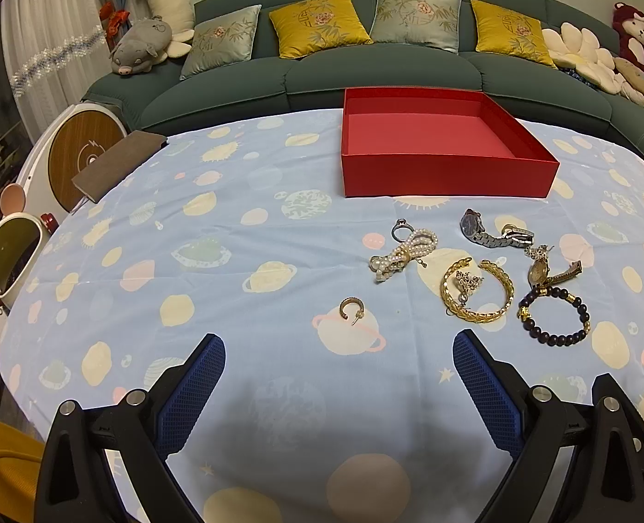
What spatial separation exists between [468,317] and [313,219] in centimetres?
16.4

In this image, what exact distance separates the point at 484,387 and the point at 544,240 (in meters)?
0.217

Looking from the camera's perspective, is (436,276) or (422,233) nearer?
(436,276)

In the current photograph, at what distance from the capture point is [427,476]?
120mm

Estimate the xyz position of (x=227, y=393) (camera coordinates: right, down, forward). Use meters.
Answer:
(-0.065, 0.089, 0.172)

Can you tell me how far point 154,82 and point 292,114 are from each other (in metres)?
1.124

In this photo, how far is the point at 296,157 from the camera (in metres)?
0.357

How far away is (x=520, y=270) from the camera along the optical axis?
0.199m

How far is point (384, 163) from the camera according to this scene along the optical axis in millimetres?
248

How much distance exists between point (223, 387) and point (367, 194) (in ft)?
0.713

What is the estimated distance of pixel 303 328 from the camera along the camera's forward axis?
0.198 m

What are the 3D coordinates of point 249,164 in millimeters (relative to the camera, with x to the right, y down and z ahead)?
(-100, -131, 366)

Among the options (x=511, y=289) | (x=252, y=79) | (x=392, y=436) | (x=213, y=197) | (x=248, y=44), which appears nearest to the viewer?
(x=392, y=436)

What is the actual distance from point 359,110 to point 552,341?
0.425 meters

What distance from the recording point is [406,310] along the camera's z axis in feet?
0.640

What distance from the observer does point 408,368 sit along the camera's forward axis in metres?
0.167

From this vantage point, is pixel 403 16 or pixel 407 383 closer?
pixel 407 383

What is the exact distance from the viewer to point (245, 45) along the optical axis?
1041 mm

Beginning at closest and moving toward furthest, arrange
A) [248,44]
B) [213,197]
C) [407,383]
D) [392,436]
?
[392,436]
[407,383]
[213,197]
[248,44]

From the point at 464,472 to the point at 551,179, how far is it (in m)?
0.293

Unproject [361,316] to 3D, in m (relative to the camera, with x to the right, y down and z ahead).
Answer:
(0.028, 0.039, 0.198)

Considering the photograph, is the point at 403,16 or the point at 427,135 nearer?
the point at 427,135

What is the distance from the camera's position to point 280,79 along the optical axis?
2.857 ft
